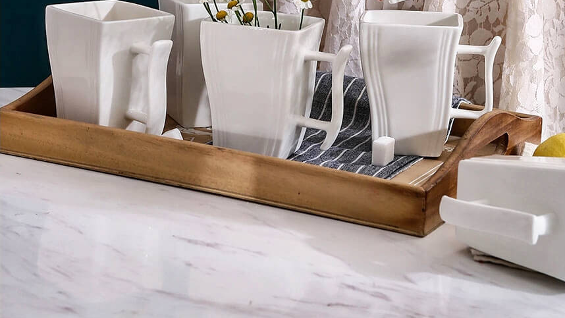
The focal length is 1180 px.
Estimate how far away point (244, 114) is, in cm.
98.4
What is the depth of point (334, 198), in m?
0.906
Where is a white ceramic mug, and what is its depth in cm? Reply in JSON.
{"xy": [556, 214], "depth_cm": 80.7}
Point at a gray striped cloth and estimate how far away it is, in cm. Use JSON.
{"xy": [349, 133], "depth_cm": 106.1}
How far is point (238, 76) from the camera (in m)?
0.979
